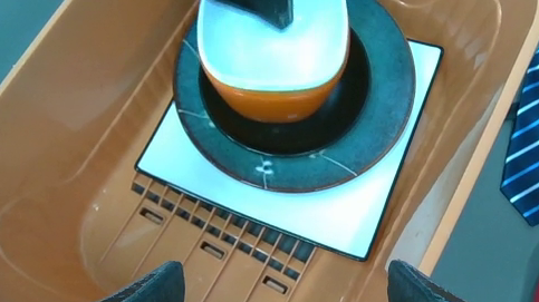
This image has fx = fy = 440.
How much does the wrist need to advance for the fingertips to be even with the bowl at (276, 74)?
[a] 4.5 cm
[b] 12.2 cm
[c] 7.4 cm
[d] 20.0 cm
Answer: d
How long is a straight line from the fingertips to the bin at (42, 185)?
[a] 25.7 cm
[b] 51.4 cm
[c] 12.9 cm
Answer: a
How far to the side of the end effector does the bowl at (276, 74) lie?
Answer: 1.1 cm left
